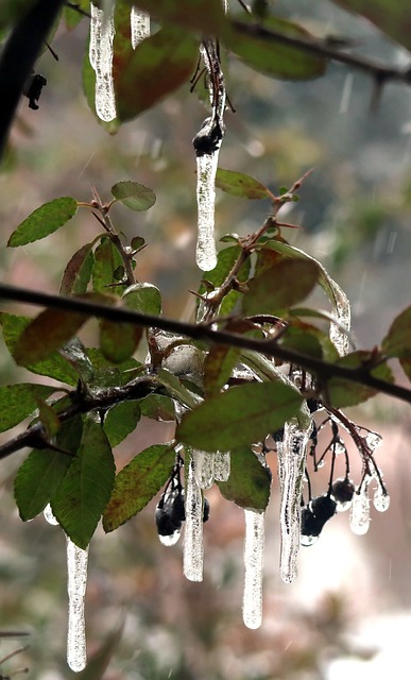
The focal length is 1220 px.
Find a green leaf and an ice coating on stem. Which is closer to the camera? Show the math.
Green leaf: pixel (85, 486), depth: about 30.2 cm
Ice coating on stem: pixel (290, 494), depth: about 34.3 cm
Compare the depths: 30.2 < 34.3
Closer to the camera: green leaf
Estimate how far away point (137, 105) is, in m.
0.226
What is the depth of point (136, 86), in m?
0.226
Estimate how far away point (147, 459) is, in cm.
33.7
